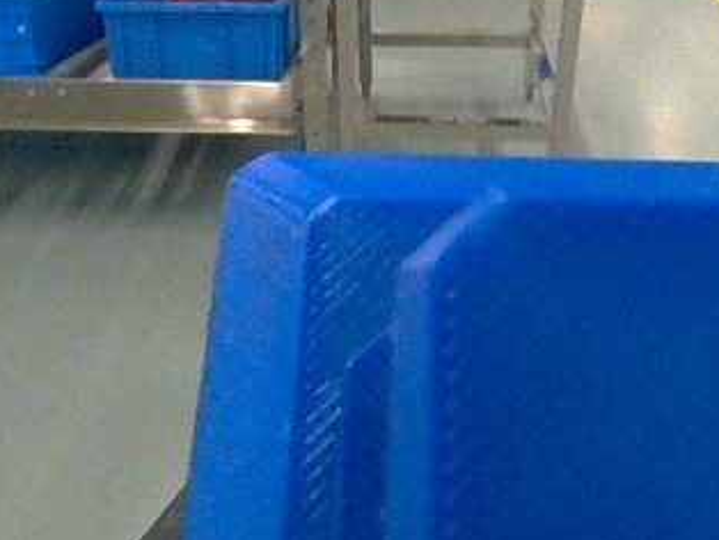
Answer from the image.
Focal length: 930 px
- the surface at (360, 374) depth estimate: 2.6 in
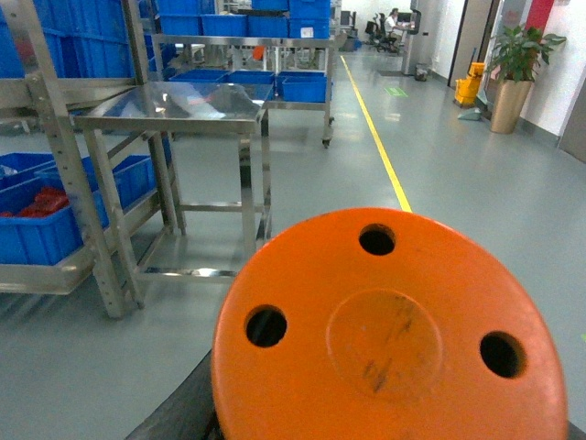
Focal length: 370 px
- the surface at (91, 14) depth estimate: 51.5 in
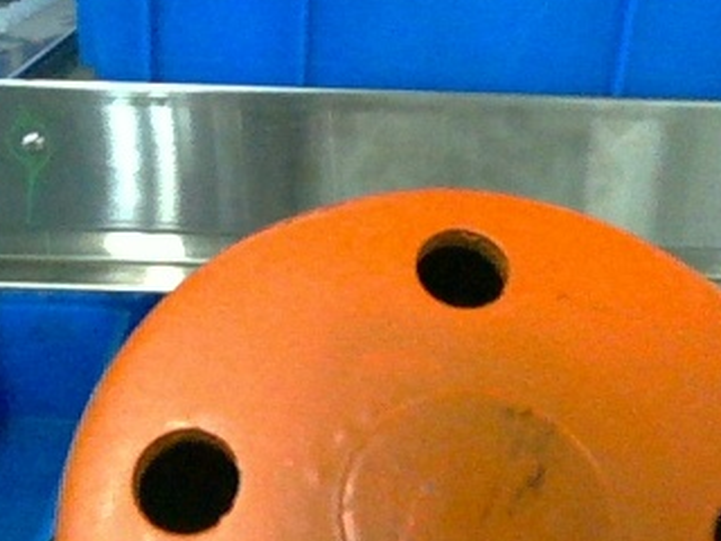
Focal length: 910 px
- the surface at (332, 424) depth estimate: 2.9 in
